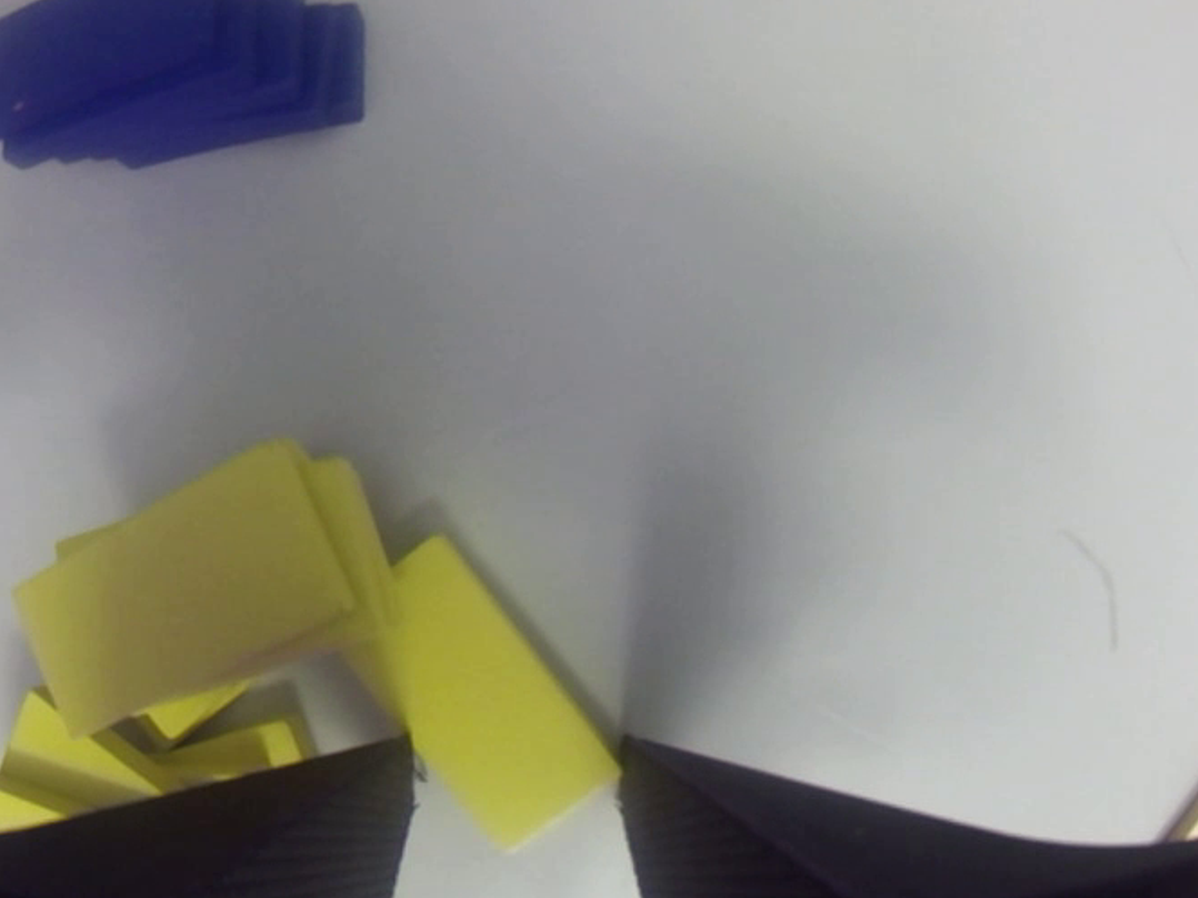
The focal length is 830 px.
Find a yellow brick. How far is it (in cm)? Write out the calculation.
Position in the image: (489, 693)
Endpoints: (389, 591), (566, 814)
Apparent span = sqrt((566 - 389)^2 + (814 - 591)^2) = 285 px
Physical span ≈ 4.0 cm
Distance = focal length * physical span / apparent span = 830 * 4.0 / 285 = 11.6 cm
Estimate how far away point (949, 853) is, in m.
0.06
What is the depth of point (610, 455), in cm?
11.4
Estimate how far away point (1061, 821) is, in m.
0.11
